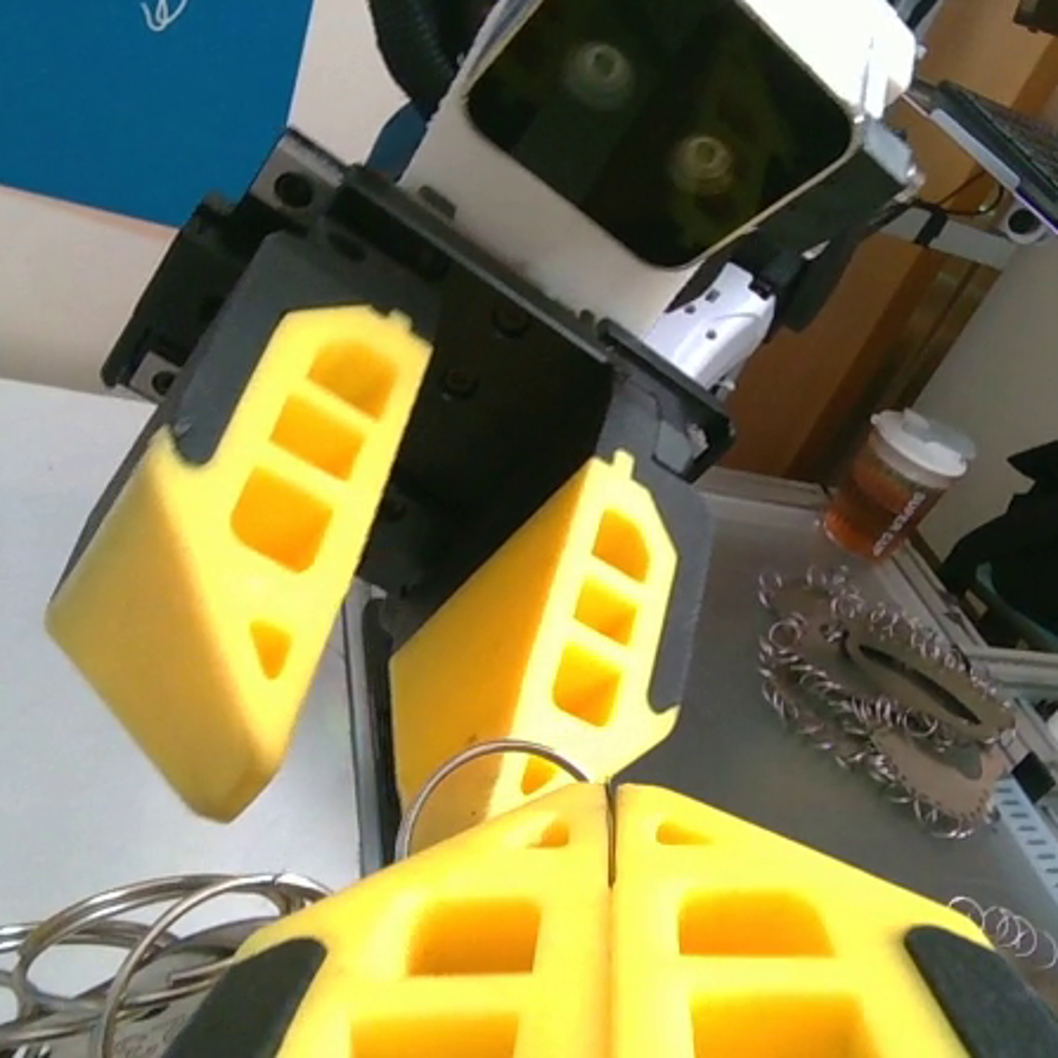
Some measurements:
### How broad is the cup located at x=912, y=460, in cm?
approximately 8.1 cm

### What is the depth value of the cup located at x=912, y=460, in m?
approximately 0.828 m

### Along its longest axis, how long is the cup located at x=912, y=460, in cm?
approximately 14.0 cm

